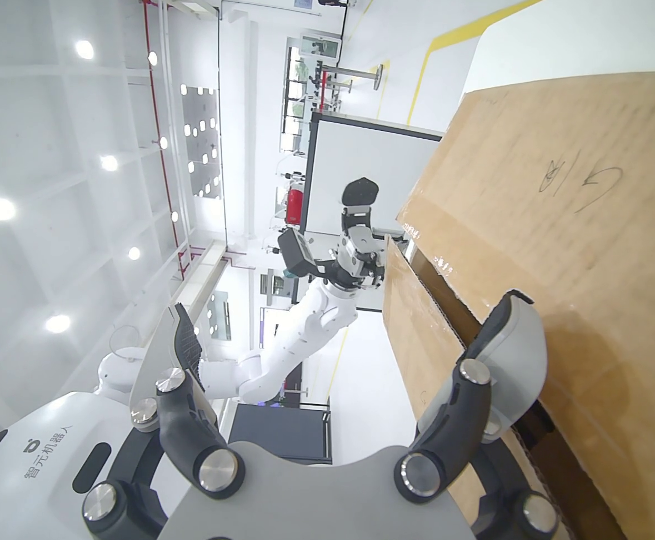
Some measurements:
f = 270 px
Tell me the distance from the viewpoint to the box @ 583,202. Answer: 0.4 feet from the camera.
I need to know which is nearer the camera, pixel 458,53 or pixel 559,274. Answer: Pixel 559,274 is nearer the lens.
Can you see whether pixel 63,163 or pixel 229,333 is farther from the camera? Answer: Pixel 229,333 is the farther one.
